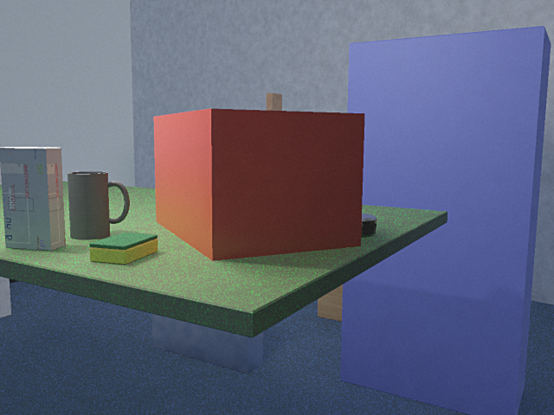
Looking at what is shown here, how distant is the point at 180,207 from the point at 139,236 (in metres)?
0.130

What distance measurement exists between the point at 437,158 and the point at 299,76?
2.640 metres

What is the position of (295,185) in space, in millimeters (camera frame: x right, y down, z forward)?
(29, -34, 802)

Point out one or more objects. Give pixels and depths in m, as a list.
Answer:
- mug (92, 204): 0.899 m

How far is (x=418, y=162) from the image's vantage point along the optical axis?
1.924 m

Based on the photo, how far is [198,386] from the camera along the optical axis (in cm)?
213.5

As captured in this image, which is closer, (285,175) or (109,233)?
(285,175)

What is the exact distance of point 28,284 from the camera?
3560mm

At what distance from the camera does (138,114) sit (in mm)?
5830

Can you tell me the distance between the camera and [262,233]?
0.788 m

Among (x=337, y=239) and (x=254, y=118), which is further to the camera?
(x=337, y=239)

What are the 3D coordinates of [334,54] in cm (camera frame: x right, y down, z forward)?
(45.4, -120.5, 408.6)

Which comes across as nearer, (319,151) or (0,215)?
(319,151)

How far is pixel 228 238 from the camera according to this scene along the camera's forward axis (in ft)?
2.511

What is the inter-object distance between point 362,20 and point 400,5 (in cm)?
31.6

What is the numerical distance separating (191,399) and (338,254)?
1469 mm

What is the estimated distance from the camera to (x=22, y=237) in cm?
82.4

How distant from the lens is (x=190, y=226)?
0.860m
